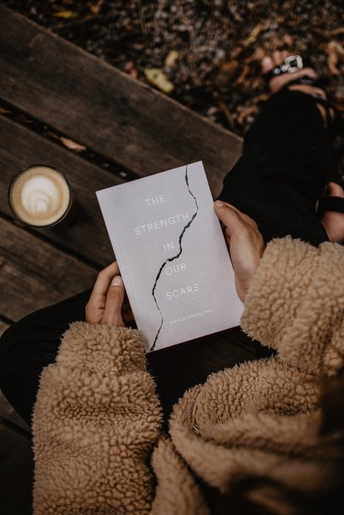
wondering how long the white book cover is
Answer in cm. 20.2 cm.
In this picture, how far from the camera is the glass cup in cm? 44.2 cm.
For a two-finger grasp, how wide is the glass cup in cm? 8.3 cm.
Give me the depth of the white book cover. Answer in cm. 41.9 cm.
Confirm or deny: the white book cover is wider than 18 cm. No.
